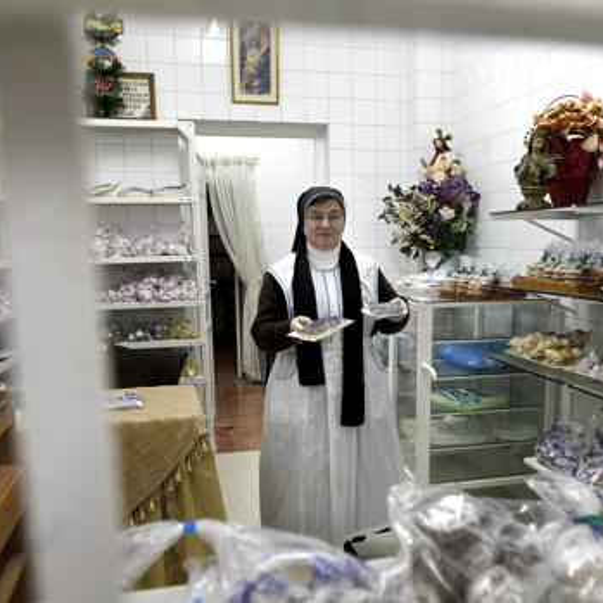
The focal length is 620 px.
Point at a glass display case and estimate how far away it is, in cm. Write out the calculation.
Pixel: (467, 391)
Endpoints: (460, 301), (474, 486)
Size in pixels = sqrt((474 - 460)^2 + (486 - 301)^2) = 186 px
True size ≈ 85.6 cm
Distance = focal length * true size / size in pixels = 620 * 85.6 / 186 = 285.3 cm
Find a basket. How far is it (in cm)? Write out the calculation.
Pixel: (569, 168)
Endpoints: (562, 95), (574, 204)
Size in pixels = sqrt((574 - 562)^2 + (204 - 95)^2) = 110 px
True size ≈ 42.7 cm
Distance = focal length * true size / size in pixels = 620 * 42.7 / 110 = 240.7 cm
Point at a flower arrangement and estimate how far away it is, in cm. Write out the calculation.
Pixel: (434, 208)
Endpoints: (420, 256), (450, 135)
Size in pixels = sqrt((450 - 420)^2 + (256 - 135)^2) = 125 px
True size ≈ 66.4 cm
Distance = focal length * true size / size in pixels = 620 * 66.4 / 125 = 329.3 cm
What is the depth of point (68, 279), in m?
0.62
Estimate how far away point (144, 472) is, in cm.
207.4
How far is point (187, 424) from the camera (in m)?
2.11
